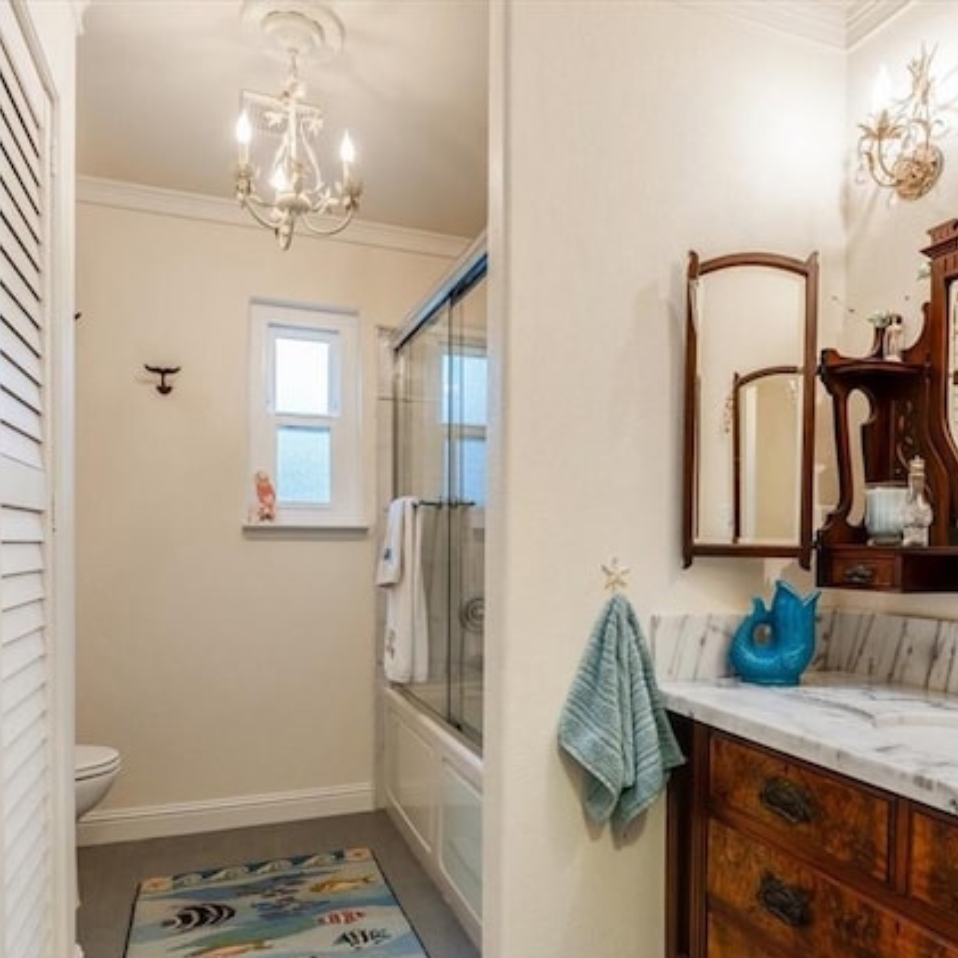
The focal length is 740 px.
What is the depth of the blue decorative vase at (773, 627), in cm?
176.2
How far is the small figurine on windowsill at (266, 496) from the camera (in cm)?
316.2
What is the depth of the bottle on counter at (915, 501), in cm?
168.5
